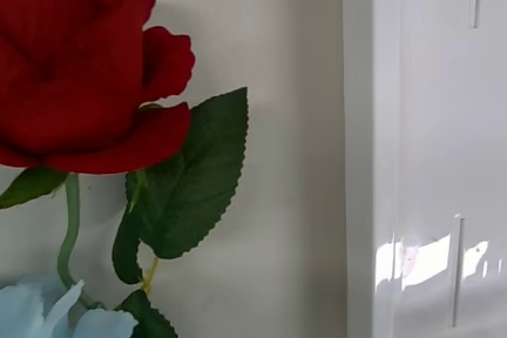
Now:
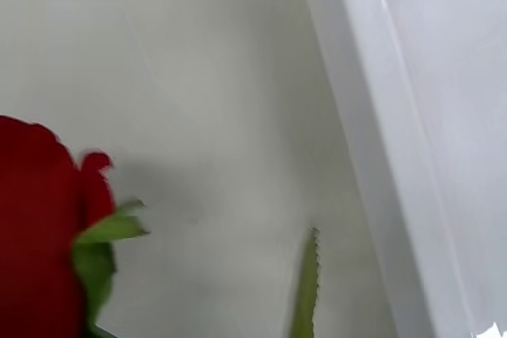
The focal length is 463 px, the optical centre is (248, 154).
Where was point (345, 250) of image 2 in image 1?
[315, 40]
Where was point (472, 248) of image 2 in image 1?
[404, 57]
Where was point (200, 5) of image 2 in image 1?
out of view
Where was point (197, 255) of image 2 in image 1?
[205, 18]
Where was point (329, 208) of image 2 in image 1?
[310, 4]
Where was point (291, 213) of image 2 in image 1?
[282, 1]
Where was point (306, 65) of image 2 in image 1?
out of view
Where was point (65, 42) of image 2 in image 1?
out of view
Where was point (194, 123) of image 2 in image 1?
out of view
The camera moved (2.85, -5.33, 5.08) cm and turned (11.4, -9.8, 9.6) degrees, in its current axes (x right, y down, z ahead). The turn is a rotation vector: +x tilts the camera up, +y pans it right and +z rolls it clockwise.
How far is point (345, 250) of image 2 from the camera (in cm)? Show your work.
Same point in image 1: (315, 40)
Lens distortion: small
Corrected for the turn = (315, 40) rotated by (-11.4, 9.8, -9.6) degrees = (382, 116)
Disparity in y = 116 - 250 = -134 px
Pixels from centre = 116 - 154 = -38 px
Depth = (focal length * move down - pixels from centre * move ahead) / disparity = (463 * (-5.33) - (-38) * 5.08) / (-134) = (-2467.79 - (-193.04)) / (-134) = -2274.75 / (-134) = 17.0 cm
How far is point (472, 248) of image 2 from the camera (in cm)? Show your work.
Same point in image 1: (404, 57)
Lens distortion: small
Corrected for the turn = (404, 57) rotated by (-11.4, 9.8, -9.6) degrees = (480, 114)
Disparity in y = 114 - 248 = -134 px
Pixels from centre = 114 - 154 = -40 px
Depth = (focal length * move down - pixels from centre * move ahead) / disparity = (463 * (-5.33) - (-40) * 5.08) / (-134) = (-2467.79 - (-203.2)) / (-134) = -2264.59 / (-134) = 16.9 cm
